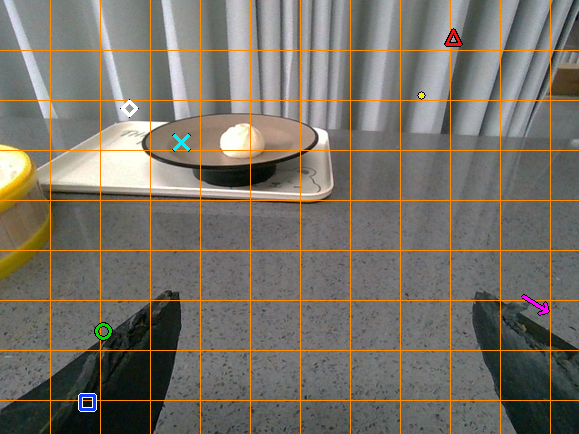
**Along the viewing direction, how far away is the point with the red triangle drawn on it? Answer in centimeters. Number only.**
59.4

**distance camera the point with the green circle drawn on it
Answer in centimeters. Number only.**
25.1

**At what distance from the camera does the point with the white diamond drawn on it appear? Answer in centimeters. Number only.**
69.0

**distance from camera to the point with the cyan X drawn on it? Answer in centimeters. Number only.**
49.1

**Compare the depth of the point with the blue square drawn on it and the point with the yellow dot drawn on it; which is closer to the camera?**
point with the blue square drawn on it

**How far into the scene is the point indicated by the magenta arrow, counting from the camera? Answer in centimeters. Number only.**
27.5

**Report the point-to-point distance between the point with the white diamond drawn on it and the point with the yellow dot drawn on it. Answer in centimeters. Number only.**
55.4

